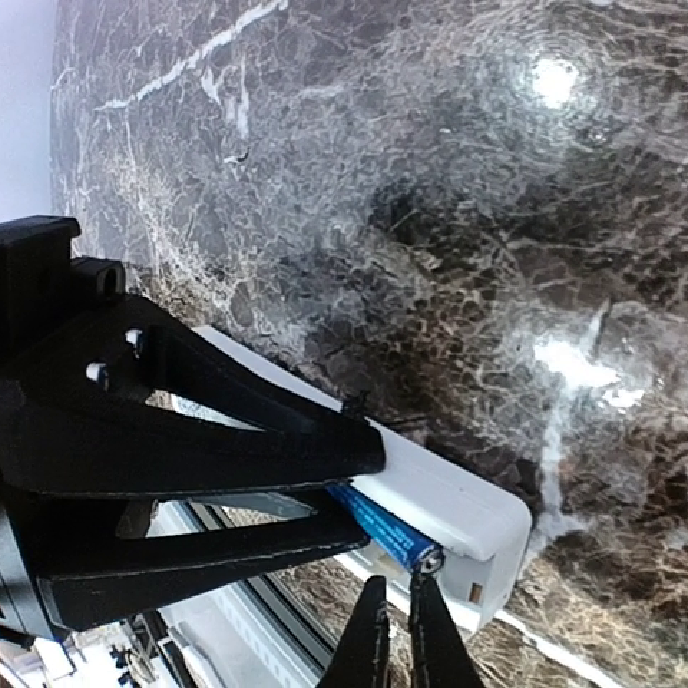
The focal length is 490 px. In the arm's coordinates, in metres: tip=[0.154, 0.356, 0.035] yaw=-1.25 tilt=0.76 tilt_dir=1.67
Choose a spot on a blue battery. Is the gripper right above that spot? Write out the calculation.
Blue battery: at (409, 548)
Where the gripper would land: (477, 533)
Error right in the picture ≈ -0.003 m
Error up in the picture ≈ 0.008 m (measured in the arm's xy plane; from this camera angle, the point appears below the landing spot)
Picture right, in the arm's axes = (cos(yaw), sin(yaw)) = (cos(-1.25), sin(-1.25)) = (0.315, -0.949)
Picture up, in the arm's axes = (-sin(yaw), cos(yaw)) = (0.949, 0.315)
Move = error right · picture right + error up · picture up = -0.003 · (0.315, -0.949) + 0.008 · (0.949, 0.315) = (0.007, 0.005) m
Goal = tip + move = (0.154, 0.356) + (0.007, 0.005) = (0.161, 0.361) m
Distance to move = √(0.007² + 0.005²) = 0.009 m
Lined up (within 0.02 m)? 0.009 < 0.02, so yes
